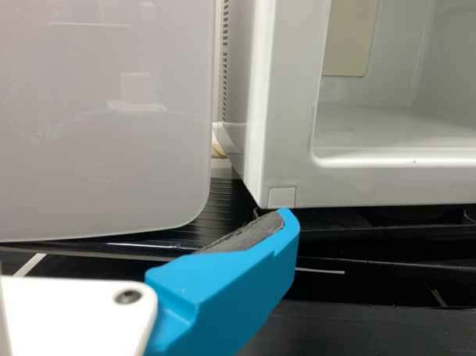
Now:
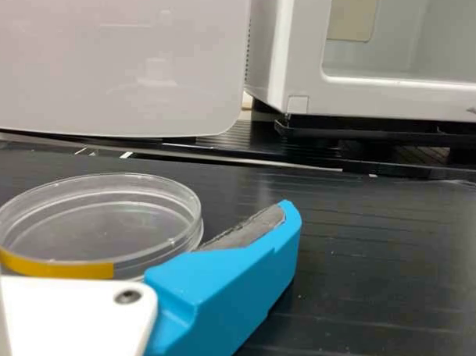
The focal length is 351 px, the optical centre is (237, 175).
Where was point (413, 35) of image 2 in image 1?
[408, 72]
